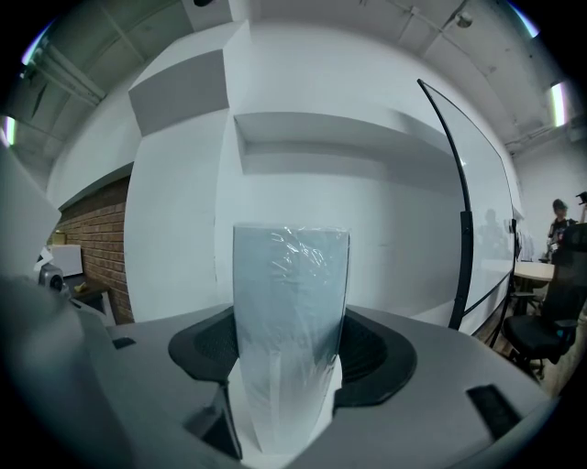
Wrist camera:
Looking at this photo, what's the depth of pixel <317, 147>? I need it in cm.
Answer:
Pixel <317, 147> sits about 51.5cm away.
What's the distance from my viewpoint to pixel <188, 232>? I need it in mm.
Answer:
312mm, roughly.
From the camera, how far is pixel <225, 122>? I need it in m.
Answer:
Close to 0.321m.
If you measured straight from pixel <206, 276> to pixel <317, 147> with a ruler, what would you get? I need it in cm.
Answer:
Around 60.5cm.
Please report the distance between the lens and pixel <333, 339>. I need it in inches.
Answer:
Estimated at 2.7in.
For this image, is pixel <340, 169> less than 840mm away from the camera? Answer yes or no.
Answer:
yes
